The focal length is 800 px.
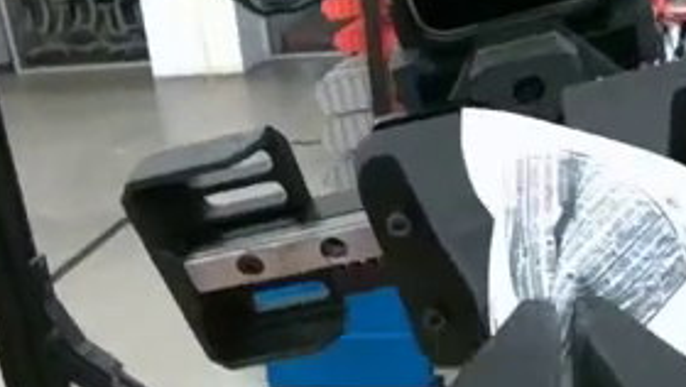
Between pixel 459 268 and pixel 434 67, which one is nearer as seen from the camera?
pixel 459 268

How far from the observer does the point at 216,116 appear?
18.435ft

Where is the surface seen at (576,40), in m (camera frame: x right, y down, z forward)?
(0.052, -0.034, 0.170)

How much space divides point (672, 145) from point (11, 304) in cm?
57.2

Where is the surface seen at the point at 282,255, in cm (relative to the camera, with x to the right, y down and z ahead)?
(-1.3, 1.4, 18.7)

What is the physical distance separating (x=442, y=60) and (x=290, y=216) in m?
0.052

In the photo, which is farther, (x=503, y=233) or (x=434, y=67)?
(x=434, y=67)

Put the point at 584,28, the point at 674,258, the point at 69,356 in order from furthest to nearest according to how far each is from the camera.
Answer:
the point at 69,356 → the point at 584,28 → the point at 674,258

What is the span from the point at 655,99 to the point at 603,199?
0.134 ft

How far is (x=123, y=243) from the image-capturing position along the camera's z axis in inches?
155.49

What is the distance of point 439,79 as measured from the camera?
179 mm

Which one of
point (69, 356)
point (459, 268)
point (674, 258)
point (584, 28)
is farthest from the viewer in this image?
point (69, 356)

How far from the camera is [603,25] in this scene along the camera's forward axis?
0.562 ft

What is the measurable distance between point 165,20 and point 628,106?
637.4cm

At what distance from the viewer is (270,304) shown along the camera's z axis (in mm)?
208

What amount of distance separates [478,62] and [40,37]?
6800 mm

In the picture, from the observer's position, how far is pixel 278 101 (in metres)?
5.716

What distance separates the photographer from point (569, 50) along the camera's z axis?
16.6 cm

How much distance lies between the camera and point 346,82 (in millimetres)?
2813

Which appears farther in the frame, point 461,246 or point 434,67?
point 434,67

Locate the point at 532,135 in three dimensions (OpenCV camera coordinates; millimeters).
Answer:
(29, -9, 116)

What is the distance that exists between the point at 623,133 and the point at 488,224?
1.20 inches

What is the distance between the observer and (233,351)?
0.663ft
